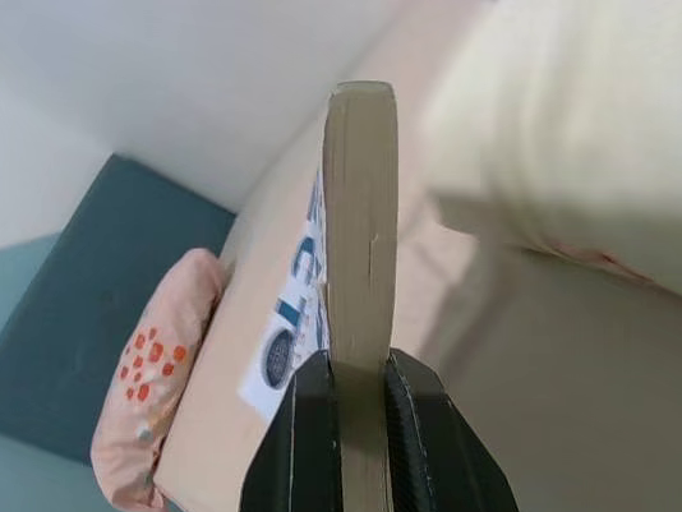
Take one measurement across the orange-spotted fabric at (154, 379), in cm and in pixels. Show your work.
True span: about 57.4 cm
Edges: (123, 509), (184, 256)
Span in pixels = sqrt((184 - 123)^2 + (509 - 256)^2) = 260 px
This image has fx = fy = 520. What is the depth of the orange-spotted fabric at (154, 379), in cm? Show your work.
Depth = focal length * true span / span in pixels = 520 * 57.4 / 260 = 114.8 cm
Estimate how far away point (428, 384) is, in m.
0.09
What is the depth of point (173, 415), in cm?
111.3
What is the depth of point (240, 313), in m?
0.85
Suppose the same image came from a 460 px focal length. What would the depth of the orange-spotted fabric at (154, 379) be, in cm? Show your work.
Depth = focal length * true span / span in pixels = 460 * 57.4 / 260 = 101.6 cm
